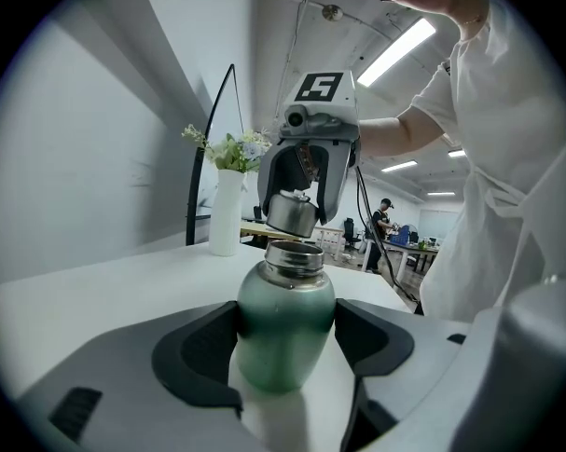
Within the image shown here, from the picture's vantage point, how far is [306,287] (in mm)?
86

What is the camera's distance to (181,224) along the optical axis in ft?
3.109

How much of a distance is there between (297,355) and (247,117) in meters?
3.150

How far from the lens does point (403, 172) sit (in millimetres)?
3685

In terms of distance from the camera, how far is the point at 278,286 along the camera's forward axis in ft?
0.281

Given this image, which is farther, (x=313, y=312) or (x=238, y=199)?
(x=238, y=199)

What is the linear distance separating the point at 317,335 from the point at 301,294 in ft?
0.120

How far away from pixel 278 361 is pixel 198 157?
2.376 ft

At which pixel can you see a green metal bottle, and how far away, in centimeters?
(283,327), 7.9 centimeters

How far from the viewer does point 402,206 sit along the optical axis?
4201 mm

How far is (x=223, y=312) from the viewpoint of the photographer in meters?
0.079

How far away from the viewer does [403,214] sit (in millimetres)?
4198

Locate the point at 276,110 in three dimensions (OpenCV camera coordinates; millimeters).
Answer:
(-154, -2601, 2664)

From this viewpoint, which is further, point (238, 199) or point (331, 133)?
point (238, 199)

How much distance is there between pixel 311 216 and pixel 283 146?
10.9 cm

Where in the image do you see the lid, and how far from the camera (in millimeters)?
(293, 212), 120 millimeters

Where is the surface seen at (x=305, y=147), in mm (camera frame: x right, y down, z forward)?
(30, -106, 176)

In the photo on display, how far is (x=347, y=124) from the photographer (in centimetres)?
14.0

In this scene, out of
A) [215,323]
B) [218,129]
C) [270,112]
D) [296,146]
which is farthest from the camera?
[270,112]
